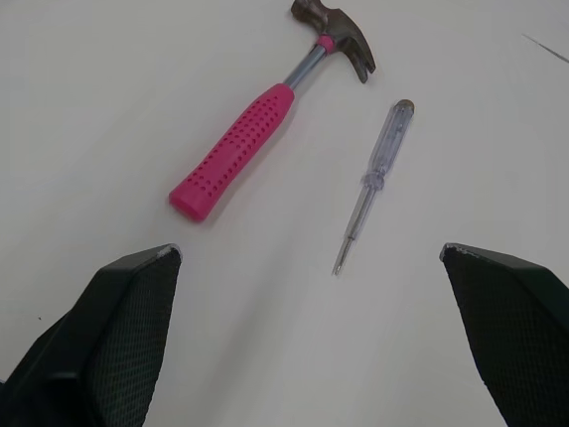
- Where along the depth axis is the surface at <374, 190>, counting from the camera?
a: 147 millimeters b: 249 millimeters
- b
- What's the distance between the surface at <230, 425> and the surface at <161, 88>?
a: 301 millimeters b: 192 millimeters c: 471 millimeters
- b
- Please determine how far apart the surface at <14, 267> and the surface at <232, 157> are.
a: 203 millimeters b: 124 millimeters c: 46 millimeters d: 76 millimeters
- b
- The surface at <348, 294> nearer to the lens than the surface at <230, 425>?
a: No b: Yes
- a
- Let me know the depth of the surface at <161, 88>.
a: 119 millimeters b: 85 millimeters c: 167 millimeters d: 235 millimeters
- d
